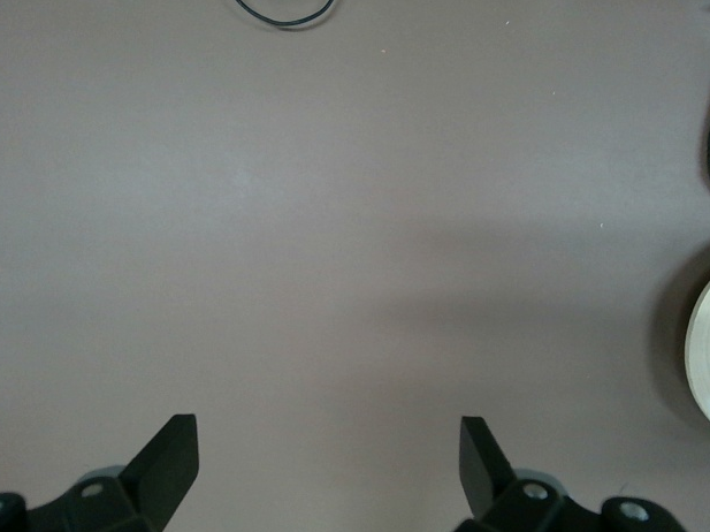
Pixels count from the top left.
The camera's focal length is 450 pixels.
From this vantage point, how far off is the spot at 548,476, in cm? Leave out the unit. 62.3
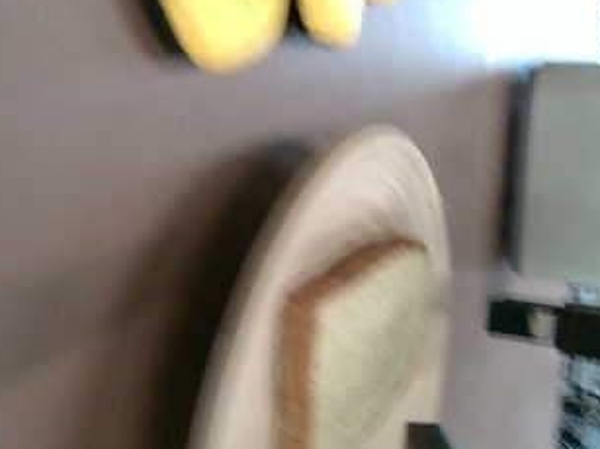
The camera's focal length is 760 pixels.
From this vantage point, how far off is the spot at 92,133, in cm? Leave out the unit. 25.2
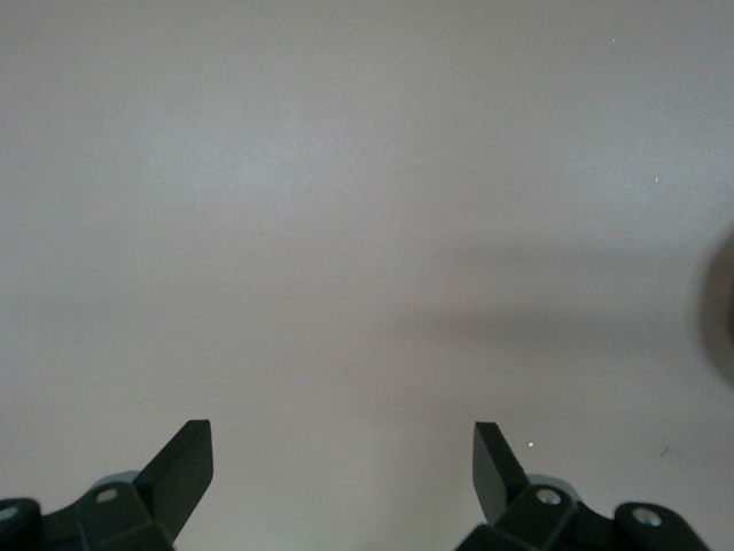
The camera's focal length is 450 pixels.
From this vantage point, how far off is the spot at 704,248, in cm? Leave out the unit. 57.2
